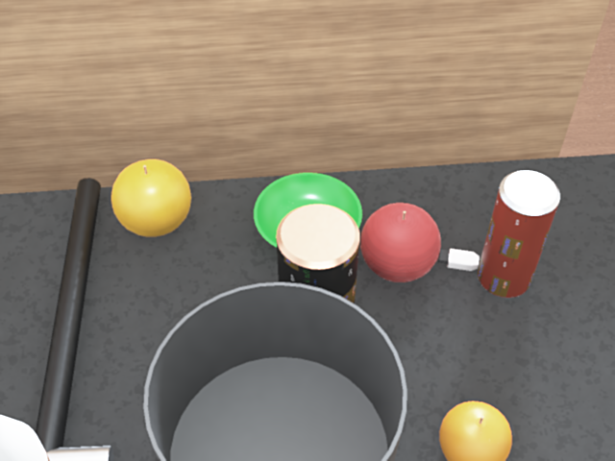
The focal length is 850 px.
**Please determine how far apart the plug at (459, 259) and the can at (517, 232) are. In m, please.**
0.11 metres.

**Say which is nearer to the lens: pixel (103, 167) or the plug at (459, 259).**
The plug at (459, 259).

**distance from camera to pixel (215, 199)? In m, please.**
0.92 metres.

**Depth of pixel (562, 59) from the viewer? In m, please.**
1.24 metres.

**camera to the can at (517, 232) distance pls
In m, please.**
0.76 metres.

**I'm wondering how far pixel (103, 167) is from pixel (562, 59). In m, please.**
0.72 metres.

**Quick one: depth of pixel (233, 72)? In m, please.**
1.21 metres.

**When you look at this picture and think about how far things are from the camera, which would you say is nearer, pixel (340, 431) or pixel (338, 76)?**
Pixel (340, 431).

